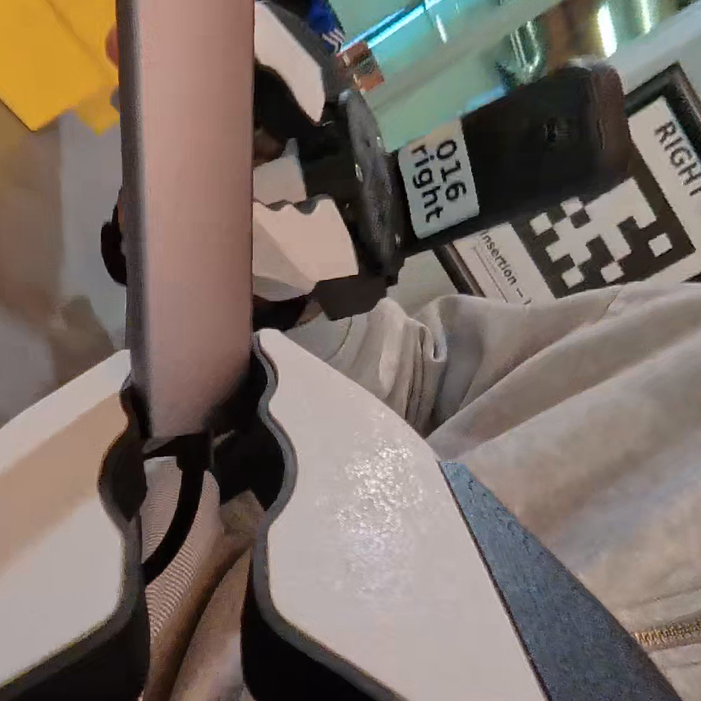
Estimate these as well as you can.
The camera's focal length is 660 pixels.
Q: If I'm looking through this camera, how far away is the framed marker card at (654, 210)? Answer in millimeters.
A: ~877 mm
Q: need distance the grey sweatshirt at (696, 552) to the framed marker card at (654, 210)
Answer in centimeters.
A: ~65.4 cm
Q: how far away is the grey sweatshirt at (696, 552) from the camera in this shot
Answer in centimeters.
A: ~30.1 cm
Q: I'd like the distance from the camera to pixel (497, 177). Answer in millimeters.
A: ~271 mm
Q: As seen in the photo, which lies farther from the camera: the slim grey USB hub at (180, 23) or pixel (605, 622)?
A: the slim grey USB hub at (180, 23)
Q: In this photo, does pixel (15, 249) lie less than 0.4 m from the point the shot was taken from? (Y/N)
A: Y
